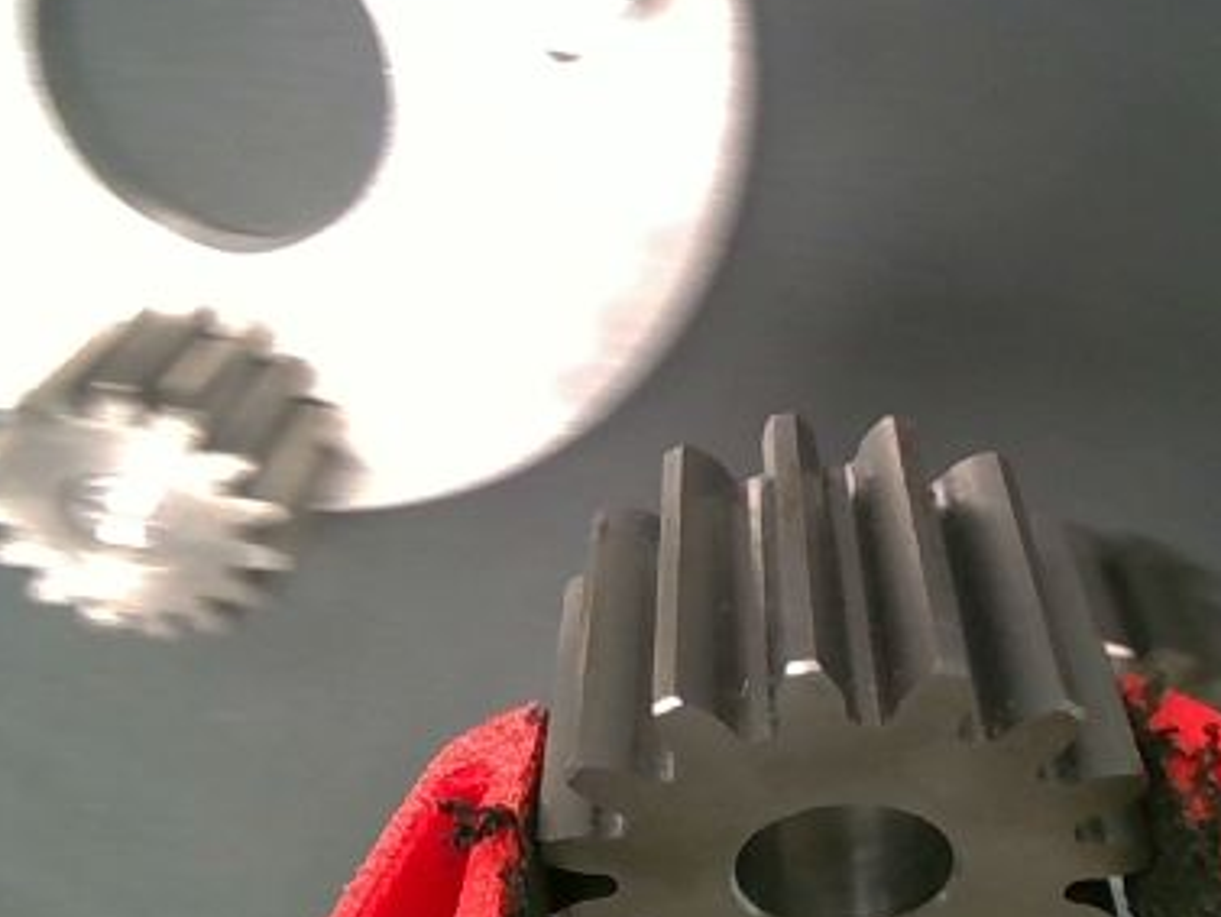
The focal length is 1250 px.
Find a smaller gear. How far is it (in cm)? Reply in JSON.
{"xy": [147, 481], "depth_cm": 16.4}
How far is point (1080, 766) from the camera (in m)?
0.081
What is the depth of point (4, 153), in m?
0.170
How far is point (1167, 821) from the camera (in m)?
0.081
